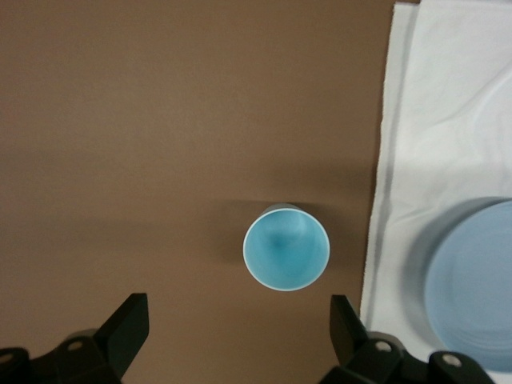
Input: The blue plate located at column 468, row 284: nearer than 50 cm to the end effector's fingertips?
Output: yes
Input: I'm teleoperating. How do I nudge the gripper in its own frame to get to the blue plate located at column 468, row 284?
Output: 24.8 cm right, 5.4 cm down, 18.0 cm forward
